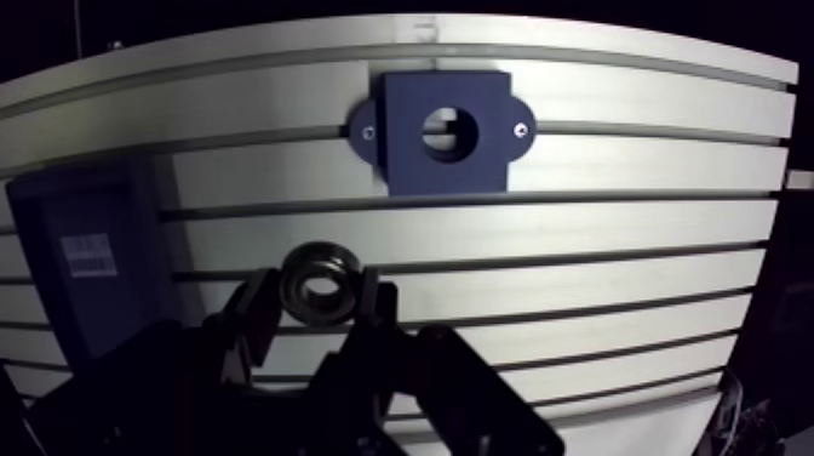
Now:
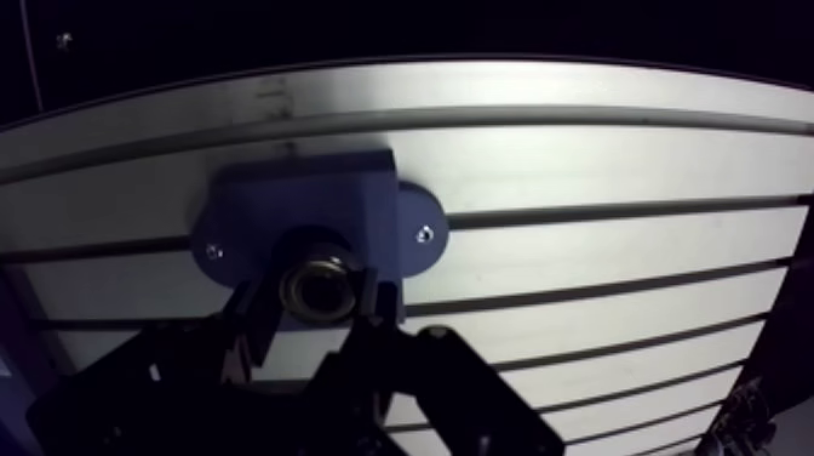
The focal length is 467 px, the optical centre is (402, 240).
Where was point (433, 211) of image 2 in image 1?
[526, 116]
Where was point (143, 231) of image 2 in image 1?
[306, 120]
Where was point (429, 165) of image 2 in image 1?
[524, 84]
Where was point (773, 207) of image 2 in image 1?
[760, 146]
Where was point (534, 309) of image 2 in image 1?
[591, 206]
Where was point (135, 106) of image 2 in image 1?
[320, 22]
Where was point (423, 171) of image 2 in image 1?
[520, 88]
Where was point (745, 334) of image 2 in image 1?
[751, 259]
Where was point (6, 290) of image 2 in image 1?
[148, 176]
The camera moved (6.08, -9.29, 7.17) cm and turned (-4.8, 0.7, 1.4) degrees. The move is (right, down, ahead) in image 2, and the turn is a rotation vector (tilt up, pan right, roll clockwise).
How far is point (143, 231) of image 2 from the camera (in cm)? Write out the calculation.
In image 1: (306, 120)
Lens distortion: too large to triangulate
Depth by eye ~ 20.3 cm
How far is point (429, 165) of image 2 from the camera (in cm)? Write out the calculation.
In image 1: (524, 84)
Lens distortion: too large to triangulate
Depth by eye ~ 20.0 cm
